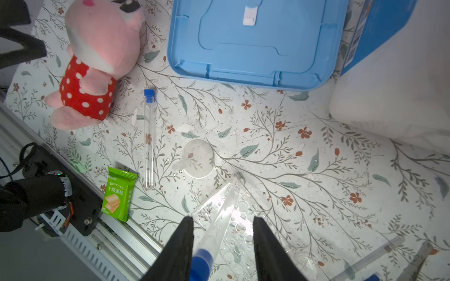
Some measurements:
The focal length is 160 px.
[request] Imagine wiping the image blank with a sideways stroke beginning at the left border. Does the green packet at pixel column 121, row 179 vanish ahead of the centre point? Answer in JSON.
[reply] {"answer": "yes"}
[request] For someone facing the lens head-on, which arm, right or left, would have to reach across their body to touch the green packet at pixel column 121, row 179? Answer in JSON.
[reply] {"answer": "left"}
